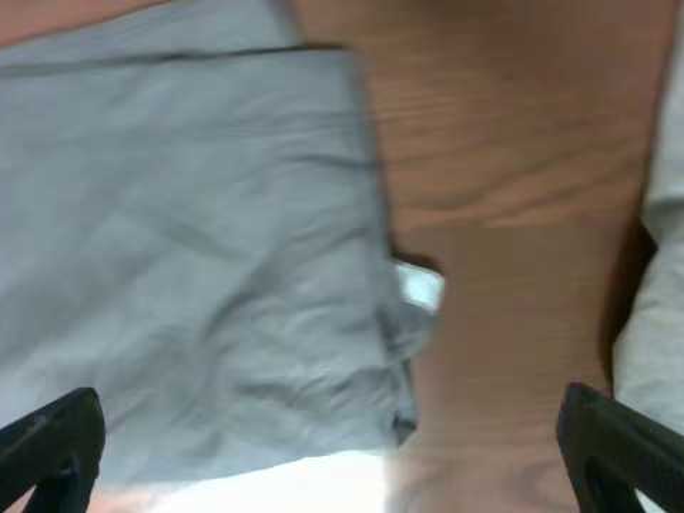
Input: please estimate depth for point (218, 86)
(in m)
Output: 0.302 meters.
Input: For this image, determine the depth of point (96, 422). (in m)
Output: 0.095 meters.
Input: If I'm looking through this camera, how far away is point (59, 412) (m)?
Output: 0.084 meters.
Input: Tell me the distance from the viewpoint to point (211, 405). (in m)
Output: 0.316 meters.
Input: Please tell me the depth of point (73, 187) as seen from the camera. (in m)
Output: 0.309 meters.
